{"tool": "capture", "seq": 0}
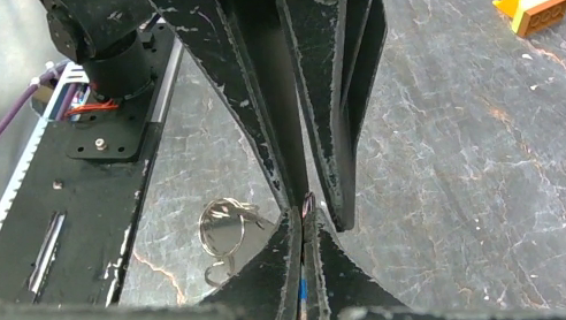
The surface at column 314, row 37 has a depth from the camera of 0.126 m.
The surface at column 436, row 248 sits 0.400 m from the camera.
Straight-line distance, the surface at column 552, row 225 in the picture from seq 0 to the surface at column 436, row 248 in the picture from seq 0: 0.101 m.
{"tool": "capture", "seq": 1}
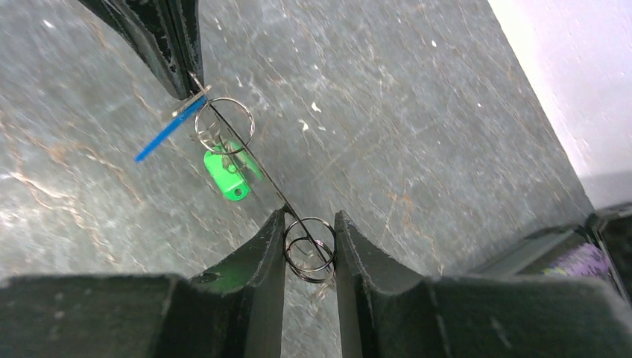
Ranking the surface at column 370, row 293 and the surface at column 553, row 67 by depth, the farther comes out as the surface at column 553, row 67.
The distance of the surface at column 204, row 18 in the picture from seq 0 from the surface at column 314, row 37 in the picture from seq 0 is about 0.028 m.
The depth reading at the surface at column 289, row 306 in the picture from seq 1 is 0.269 m.
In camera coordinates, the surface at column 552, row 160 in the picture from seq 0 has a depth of 0.441 m.
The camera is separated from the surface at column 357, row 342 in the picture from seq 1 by 0.068 m.
